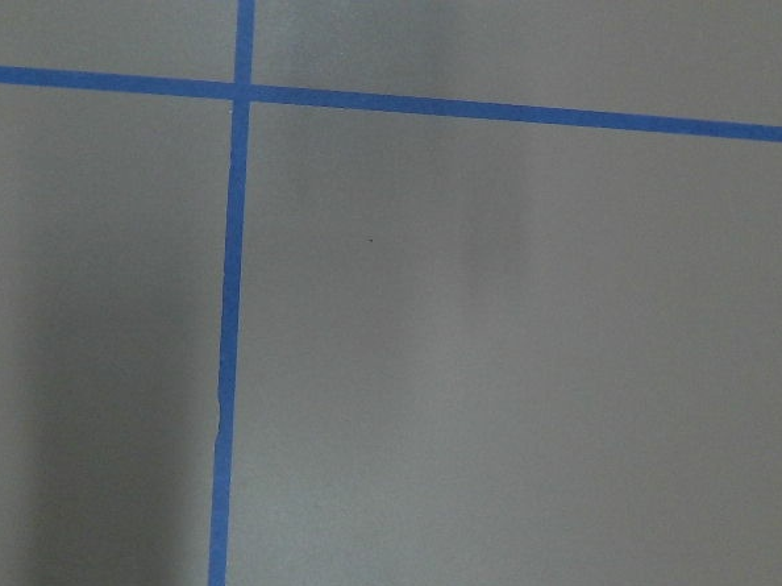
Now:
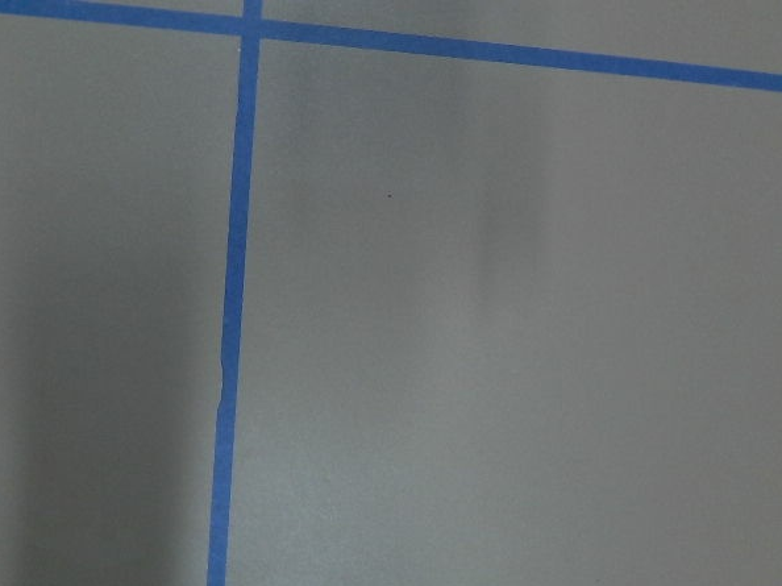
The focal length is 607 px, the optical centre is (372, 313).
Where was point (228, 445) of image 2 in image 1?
[225, 475]
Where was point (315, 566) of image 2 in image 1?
out of view
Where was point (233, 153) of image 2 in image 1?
[227, 204]
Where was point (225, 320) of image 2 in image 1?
[221, 358]
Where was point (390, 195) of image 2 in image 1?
[371, 239]
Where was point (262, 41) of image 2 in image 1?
[252, 104]
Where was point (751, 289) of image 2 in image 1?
[708, 316]
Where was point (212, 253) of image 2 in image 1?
[209, 296]
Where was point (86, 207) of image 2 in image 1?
[92, 256]
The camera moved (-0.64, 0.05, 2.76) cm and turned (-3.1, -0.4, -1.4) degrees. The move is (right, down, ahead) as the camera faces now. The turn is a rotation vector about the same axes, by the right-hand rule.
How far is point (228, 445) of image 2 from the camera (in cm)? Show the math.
Same point in image 1: (225, 475)
Lens distortion: small
With the camera's turn undone = (225, 475) rotated by (3.1, 0.4, 1.4) degrees = (228, 437)
Disparity in y = 437 - 445 = -8 px, too small to triangulate
Depth: about 33.7 cm
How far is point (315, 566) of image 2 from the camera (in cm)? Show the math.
Same point in image 1: out of view, so can't triangulate
Depth: about 34.4 cm
